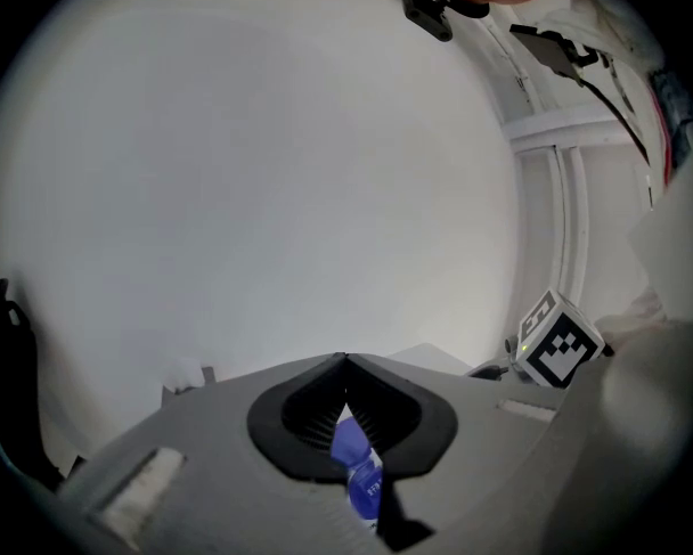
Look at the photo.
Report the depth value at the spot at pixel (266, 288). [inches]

13.0

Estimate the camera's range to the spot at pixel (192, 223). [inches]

9.7

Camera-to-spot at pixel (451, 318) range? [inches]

24.9

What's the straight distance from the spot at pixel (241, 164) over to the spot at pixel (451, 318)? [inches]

32.6

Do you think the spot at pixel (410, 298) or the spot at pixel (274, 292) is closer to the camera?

spot at pixel (274, 292)

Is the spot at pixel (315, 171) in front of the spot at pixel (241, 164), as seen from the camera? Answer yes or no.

No.

